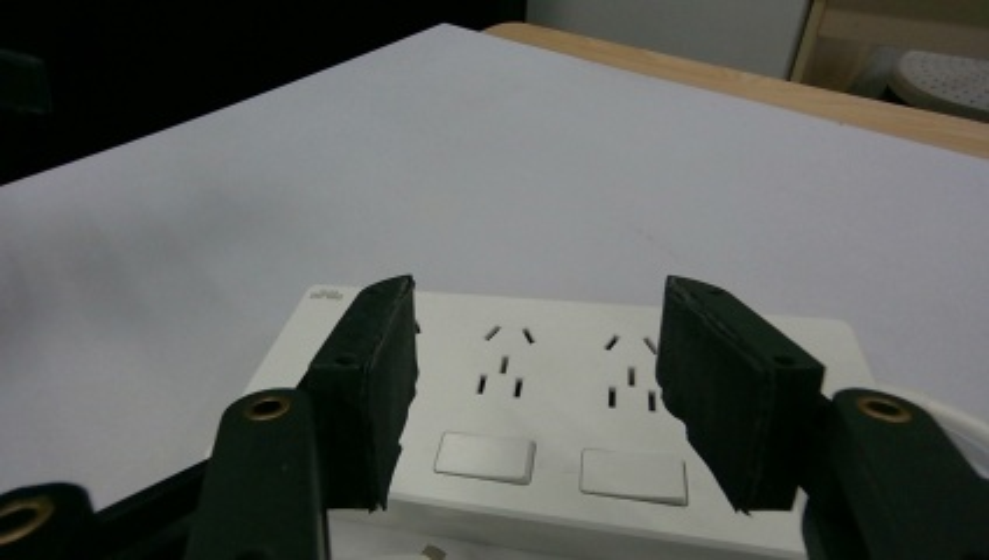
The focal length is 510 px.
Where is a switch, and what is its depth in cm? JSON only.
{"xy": [486, 458], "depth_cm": 15.3}
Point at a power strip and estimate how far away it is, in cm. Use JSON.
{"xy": [551, 465], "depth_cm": 15.0}
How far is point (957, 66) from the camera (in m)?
1.478
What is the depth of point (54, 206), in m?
0.338
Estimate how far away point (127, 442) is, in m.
0.199
